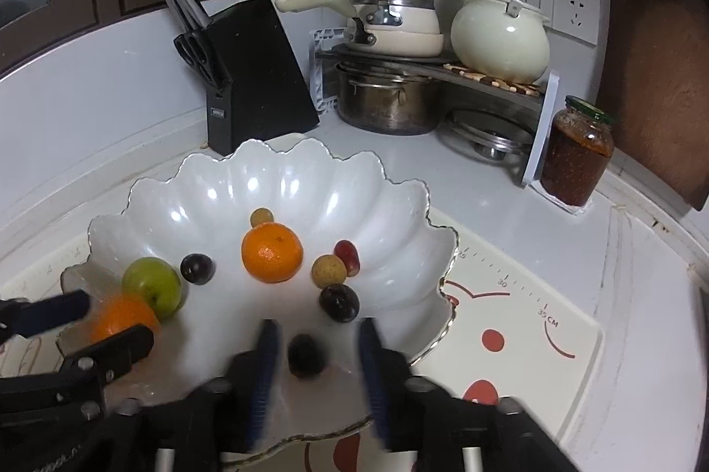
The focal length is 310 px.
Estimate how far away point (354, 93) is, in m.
0.459
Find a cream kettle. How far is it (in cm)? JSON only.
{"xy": [499, 37], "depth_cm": 28.3}
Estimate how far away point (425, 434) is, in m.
0.057
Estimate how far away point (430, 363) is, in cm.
19.6
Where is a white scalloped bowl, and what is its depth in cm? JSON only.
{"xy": [224, 204], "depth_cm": 29.6}
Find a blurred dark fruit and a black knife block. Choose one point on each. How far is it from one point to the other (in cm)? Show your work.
Blurred dark fruit: at (307, 356), depth ~ 18.1 cm
Black knife block: at (258, 80), depth ~ 37.1 cm
Gap across the image ~ 30.6 cm
Depth gap = 37.1 - 18.1 = 19.0 cm
Straight-line distance = sqrt(gap across the image**2 + depth gap**2) = sqrt(30.6**2 + 19.0**2) = 36.0 cm
